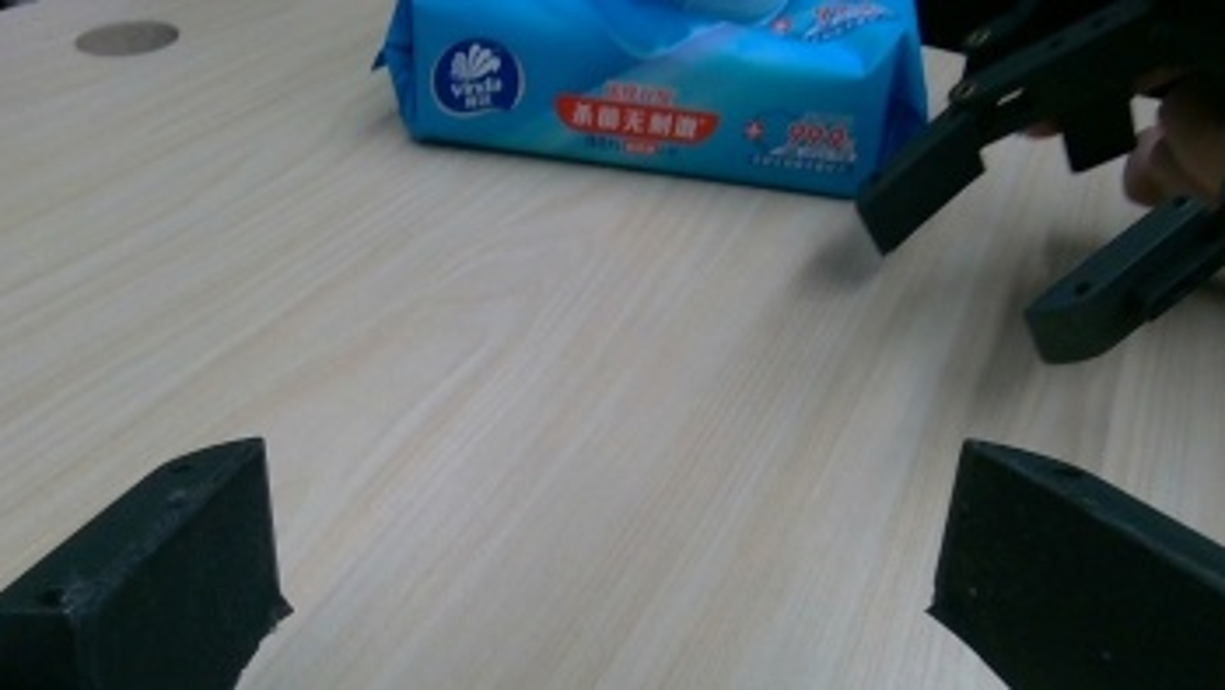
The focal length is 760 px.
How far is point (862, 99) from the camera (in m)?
0.267
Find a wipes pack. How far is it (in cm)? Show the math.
Location: (656, 82)
Edge pixels: (397, 99), (925, 99)
Span in the image = 925 - 397 = 528 px
Real span ≈ 20.0 cm
Depth = focal length * real span / span in the image = 760 * 20.0 / 528 = 28.8 cm
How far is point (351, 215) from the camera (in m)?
0.279
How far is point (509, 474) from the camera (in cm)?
19.7
